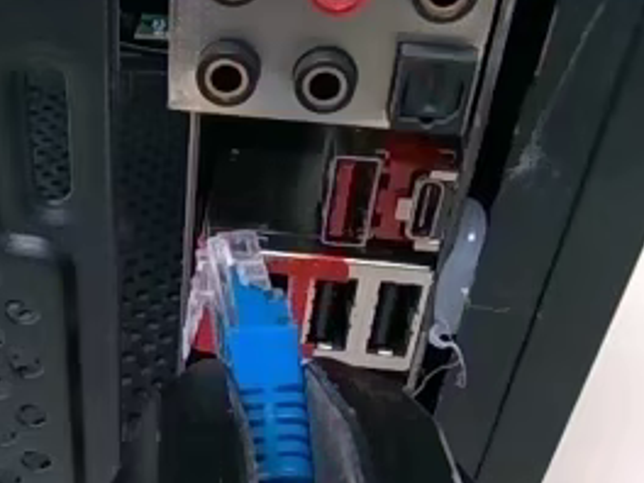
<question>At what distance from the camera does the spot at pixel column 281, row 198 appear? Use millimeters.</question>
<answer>The range from the camera to the spot at pixel column 281, row 198 is 135 millimeters.</answer>
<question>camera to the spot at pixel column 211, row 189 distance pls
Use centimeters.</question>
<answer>The camera sees the spot at pixel column 211, row 189 at a depth of 13.4 centimeters.</answer>
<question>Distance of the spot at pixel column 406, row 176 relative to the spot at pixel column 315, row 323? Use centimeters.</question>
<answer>The Euclidean distance from the spot at pixel column 315, row 323 to the spot at pixel column 406, row 176 measures 2.7 centimeters.</answer>
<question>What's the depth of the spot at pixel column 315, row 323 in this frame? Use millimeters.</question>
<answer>From the viewpoint of this photo, the spot at pixel column 315, row 323 is 141 millimeters away.</answer>
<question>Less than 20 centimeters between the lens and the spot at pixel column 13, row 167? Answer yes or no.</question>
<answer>Yes.</answer>
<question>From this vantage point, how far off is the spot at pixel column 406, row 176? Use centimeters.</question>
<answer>The spot at pixel column 406, row 176 is at a depth of 12.8 centimeters.</answer>
